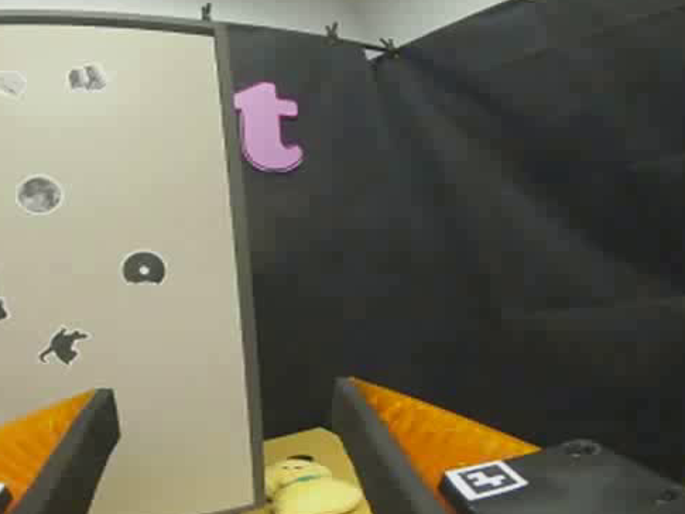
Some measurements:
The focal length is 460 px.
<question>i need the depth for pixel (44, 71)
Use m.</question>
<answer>Roughly 0.364 m.</answer>
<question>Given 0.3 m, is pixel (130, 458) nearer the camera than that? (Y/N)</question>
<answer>N.</answer>
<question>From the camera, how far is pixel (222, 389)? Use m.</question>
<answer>Roughly 0.456 m.</answer>
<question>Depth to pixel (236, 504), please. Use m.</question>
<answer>Roughly 0.465 m.</answer>
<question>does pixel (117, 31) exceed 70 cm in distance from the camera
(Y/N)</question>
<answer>N.</answer>
